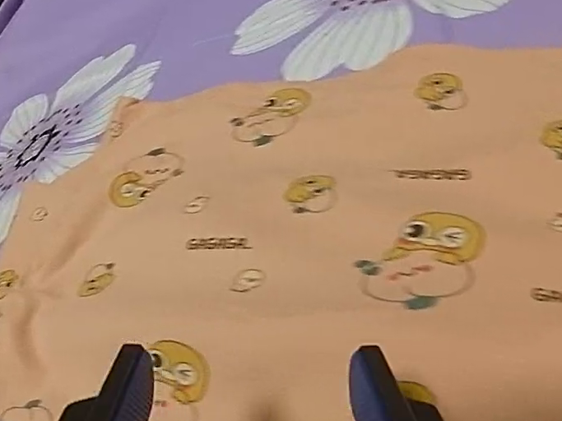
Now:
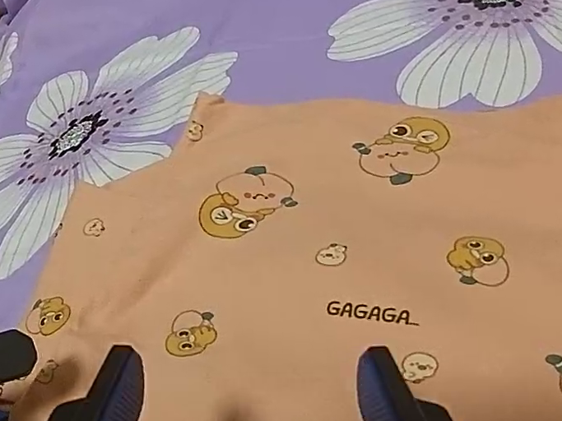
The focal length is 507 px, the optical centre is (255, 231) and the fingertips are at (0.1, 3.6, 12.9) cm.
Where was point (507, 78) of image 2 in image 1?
[378, 44]
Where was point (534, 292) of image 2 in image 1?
[356, 213]
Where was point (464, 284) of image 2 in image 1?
[296, 214]
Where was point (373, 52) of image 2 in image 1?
[268, 43]
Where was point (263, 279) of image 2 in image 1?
[149, 232]
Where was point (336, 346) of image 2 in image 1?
[192, 273]
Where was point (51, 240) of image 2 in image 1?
[9, 229]
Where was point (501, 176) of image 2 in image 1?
[344, 124]
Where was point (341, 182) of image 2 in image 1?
[218, 151]
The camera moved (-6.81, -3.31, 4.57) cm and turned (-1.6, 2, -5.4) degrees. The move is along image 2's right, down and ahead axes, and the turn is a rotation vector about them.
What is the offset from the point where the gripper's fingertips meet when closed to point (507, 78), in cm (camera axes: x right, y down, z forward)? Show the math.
In image 1: (378, 44)
Lens distortion: too large to triangulate
Estimated depth ≈ 26.2 cm
Right of the camera ≈ 14.8 cm
Down from the camera ≈ -9.0 cm
Offset = (right, down, depth) − fingertips = (14.8, -9.0, 26.2) − (0.1, 3.6, 12.9) = (14.7, -12.6, 13.3) cm
If I closed now, would that point be between the fingertips? no
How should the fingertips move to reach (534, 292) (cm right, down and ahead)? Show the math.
In image 1: (356, 213)
Lens distortion: too large to triangulate
Estimated depth ≈ 16.6 cm
Right of the camera ≈ 10.3 cm
Down from the camera ≈ 2.3 cm
Offset = (right, down, depth) − fingertips = (10.3, 2.3, 16.6) − (0.1, 3.6, 12.9) = (10.2, -1.3, 3.7) cm
If I closed now, would that point be between the fingertips? no
